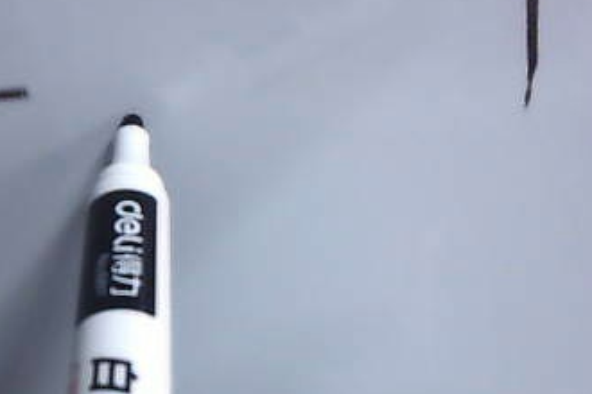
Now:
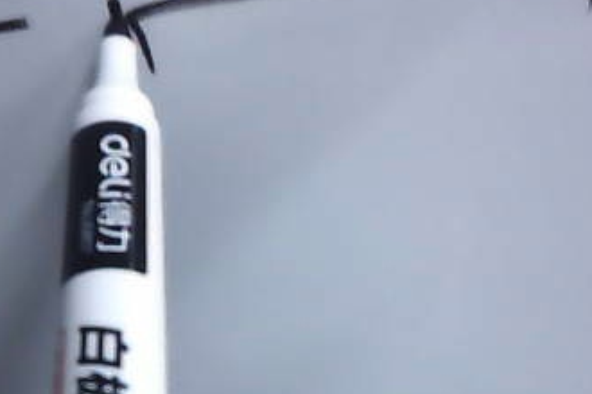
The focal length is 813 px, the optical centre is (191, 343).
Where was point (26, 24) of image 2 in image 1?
[26, 94]
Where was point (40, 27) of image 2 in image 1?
[40, 97]
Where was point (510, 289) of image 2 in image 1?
[464, 340]
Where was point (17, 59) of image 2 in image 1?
[19, 123]
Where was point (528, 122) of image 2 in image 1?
[479, 198]
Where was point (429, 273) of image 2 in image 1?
[392, 324]
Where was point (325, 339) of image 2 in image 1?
[297, 379]
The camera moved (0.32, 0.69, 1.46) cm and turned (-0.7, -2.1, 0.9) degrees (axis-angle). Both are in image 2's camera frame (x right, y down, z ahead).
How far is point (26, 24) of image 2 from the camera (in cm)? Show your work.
Same point in image 1: (26, 94)
Lens distortion: small
Corrected for the turn = (26, 94) rotated by (0.7, 2.1, -0.9) degrees = (52, 87)
Parallax in y = 87 - 24 = 63 px
Pixels from centre = 87 - 343 = -256 px
Depth = (focal length * move down - pixels from centre * move ahead) / parallax = (813 * 0.69 - (-256) * 1.46) / 63 = (560.97 - (-373.76)) / 63 = 934.73 / 63 = 14.8 cm
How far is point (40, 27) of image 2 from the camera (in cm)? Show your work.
Same point in image 1: (40, 97)
Lens distortion: small
Corrected for the turn = (40, 97) rotated by (0.7, 2.1, -0.9) degrees = (66, 90)
Parallax in y = 90 - 27 = 63 px
Pixels from centre = 90 - 343 = -253 px
Depth = (focal length * move down - pixels from centre * move ahead) / parallax = (813 * 0.69 - (-253) * 1.46) / 63 = (560.97 - (-369.38)) / 63 = 930.35 / 63 = 14.8 cm
